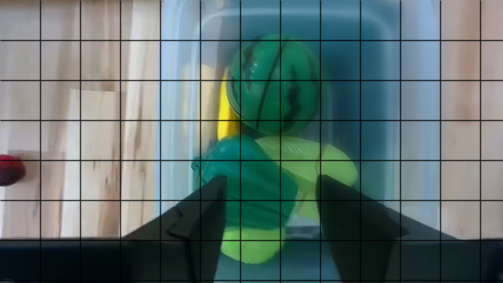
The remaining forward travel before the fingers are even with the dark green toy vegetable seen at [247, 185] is 0.011 m.
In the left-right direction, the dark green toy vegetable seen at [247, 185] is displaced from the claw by 0.013 m left.
